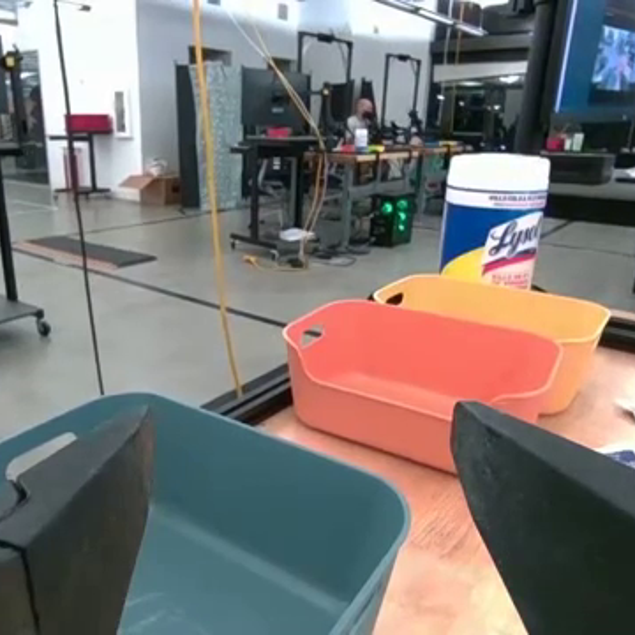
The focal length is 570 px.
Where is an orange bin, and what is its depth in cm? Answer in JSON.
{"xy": [388, 362], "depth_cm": 56.0}
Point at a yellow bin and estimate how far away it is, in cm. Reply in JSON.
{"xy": [568, 320], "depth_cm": 57.7}
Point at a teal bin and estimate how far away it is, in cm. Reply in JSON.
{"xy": [274, 535], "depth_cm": 32.0}
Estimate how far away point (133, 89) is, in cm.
485.9
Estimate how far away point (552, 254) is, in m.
3.95
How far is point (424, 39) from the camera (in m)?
4.87
